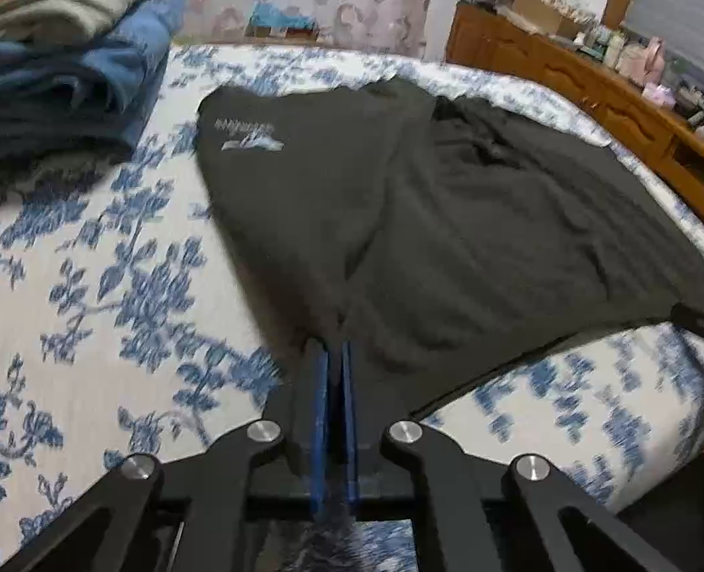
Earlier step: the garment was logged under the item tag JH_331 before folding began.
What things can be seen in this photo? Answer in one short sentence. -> A dark garment and a stack of folded clothes on a floral-covered surface, a wooden cabinet with items on top, and a black gripper.
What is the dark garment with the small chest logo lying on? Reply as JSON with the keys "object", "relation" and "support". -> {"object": "dark garment", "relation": "on", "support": "blue and white floral cover"}
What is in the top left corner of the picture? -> A stack of folded clothes
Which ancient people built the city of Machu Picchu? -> The Inca
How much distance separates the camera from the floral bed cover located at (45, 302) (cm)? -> 13.6
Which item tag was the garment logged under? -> JH_331
